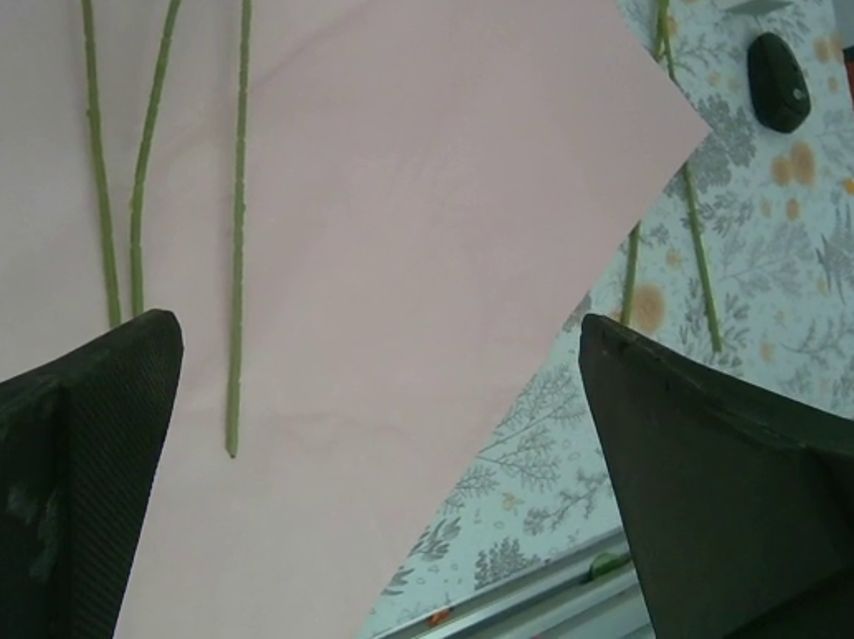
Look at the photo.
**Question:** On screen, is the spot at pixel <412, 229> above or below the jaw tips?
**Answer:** above

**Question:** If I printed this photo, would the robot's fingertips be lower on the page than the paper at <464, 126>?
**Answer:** yep

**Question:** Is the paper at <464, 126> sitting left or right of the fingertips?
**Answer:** right

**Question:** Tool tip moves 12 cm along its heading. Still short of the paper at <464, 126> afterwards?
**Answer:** yep

